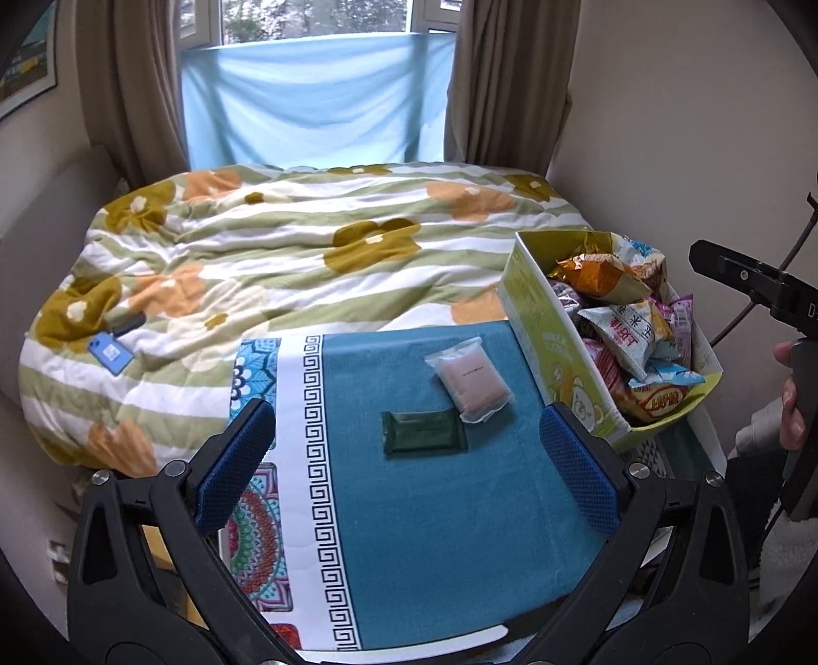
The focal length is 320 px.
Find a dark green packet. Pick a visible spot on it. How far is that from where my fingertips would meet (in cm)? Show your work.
Where the fingertips would meet: at (408, 395), depth ≈ 13.1 cm
Dark green packet: at (423, 433), depth ≈ 34.3 cm
Forward = object depth − fingertip depth = 34.3 − 13.1 = 21.2 cm
Right of the fingertips ≈ 1.7 cm
Down from the fingertips ≈ 10.3 cm
Distance = √(forward² + right² + down²) = √(21.2² + 1.7² + 10.3²) = 23.6 cm
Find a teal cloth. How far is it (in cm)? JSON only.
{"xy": [435, 522], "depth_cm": 27.7}
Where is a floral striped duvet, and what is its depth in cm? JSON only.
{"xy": [266, 256], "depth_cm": 78.8}
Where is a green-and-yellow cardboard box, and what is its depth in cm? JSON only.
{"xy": [547, 328], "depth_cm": 34.3}
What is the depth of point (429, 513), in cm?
28.5
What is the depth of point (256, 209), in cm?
86.2
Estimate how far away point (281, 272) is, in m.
0.75
